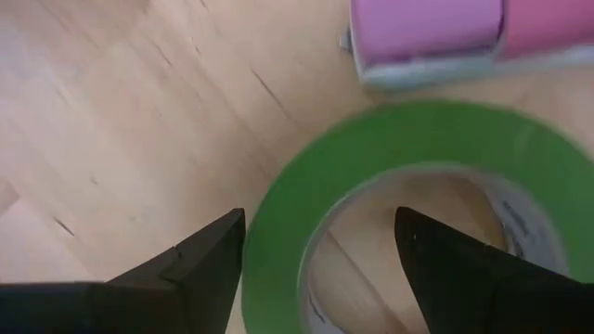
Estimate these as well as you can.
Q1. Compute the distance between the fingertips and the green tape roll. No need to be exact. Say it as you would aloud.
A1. Six centimetres

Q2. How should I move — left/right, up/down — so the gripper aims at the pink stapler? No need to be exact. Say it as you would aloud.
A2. Two centimetres right and six centimetres up

